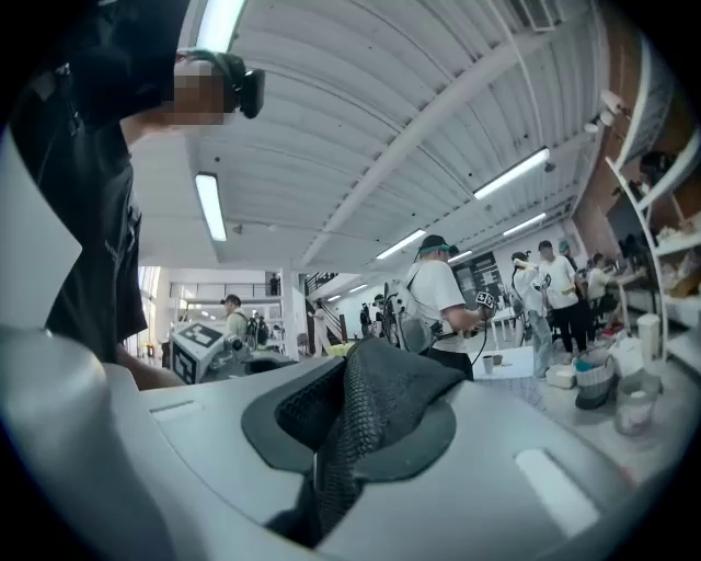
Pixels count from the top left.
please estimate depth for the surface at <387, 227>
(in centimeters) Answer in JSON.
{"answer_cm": 325.0}
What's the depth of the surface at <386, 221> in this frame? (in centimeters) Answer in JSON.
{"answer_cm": 306.2}
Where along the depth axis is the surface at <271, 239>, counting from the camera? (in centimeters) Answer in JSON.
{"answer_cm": 295.3}
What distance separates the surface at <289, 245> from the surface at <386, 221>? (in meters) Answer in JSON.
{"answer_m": 2.035}
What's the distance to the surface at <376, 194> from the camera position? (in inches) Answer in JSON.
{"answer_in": 90.5}
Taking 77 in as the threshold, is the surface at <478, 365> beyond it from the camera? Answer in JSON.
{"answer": false}
